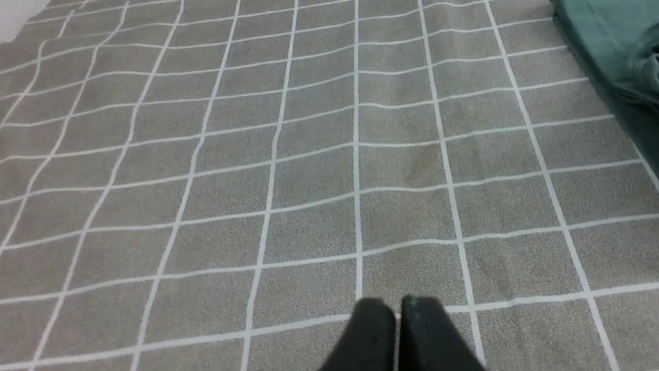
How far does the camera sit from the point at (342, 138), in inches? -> roughly 15.3in
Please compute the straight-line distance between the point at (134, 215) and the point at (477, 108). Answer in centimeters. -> roughly 19.5cm
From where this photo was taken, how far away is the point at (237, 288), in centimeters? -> roughly 31.8cm
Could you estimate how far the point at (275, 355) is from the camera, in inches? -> roughly 11.2in
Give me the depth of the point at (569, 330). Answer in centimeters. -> roughly 26.4cm
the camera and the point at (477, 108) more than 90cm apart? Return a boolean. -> false
